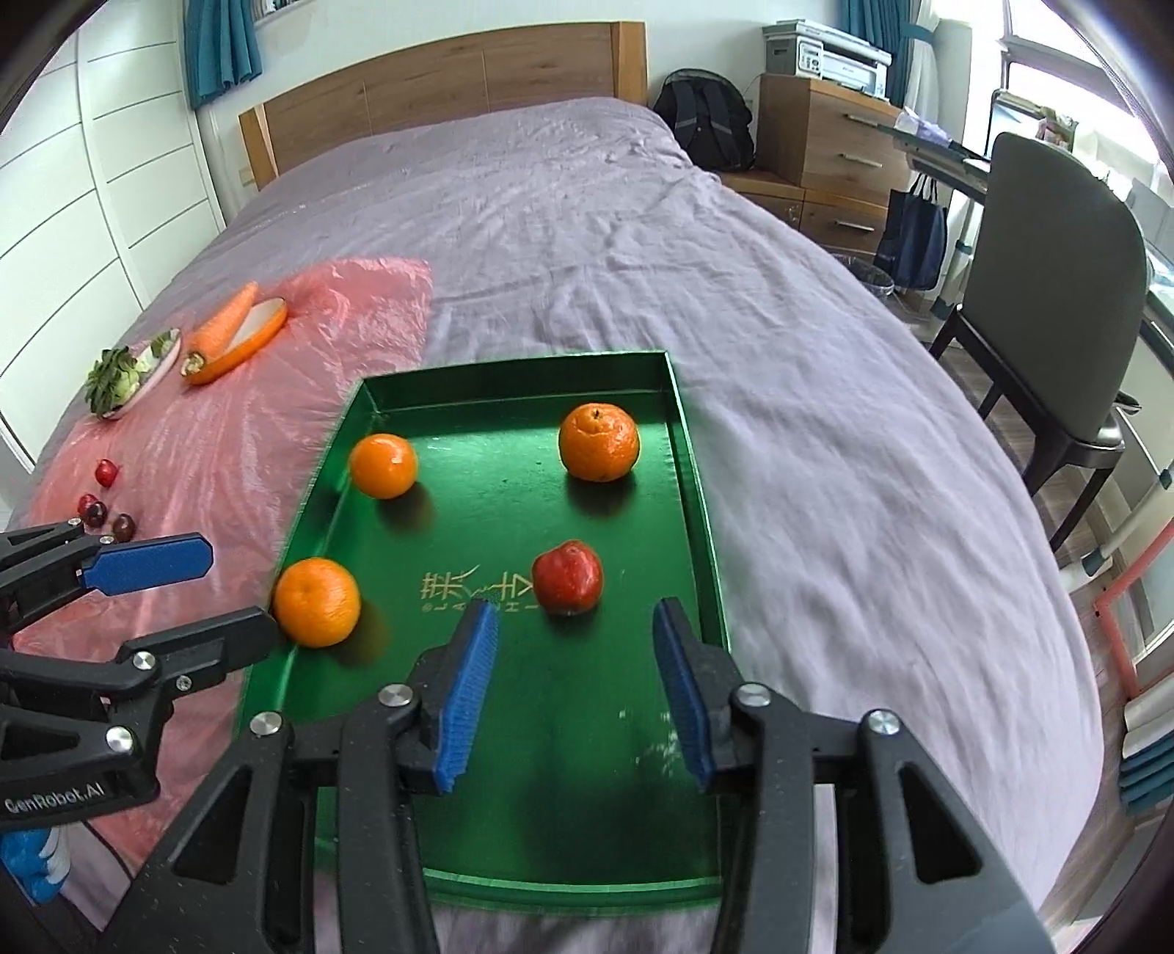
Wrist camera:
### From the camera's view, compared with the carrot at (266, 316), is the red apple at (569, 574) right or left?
right

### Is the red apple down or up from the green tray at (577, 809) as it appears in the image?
up

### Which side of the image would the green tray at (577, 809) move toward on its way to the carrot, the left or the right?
left

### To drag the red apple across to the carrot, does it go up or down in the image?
up

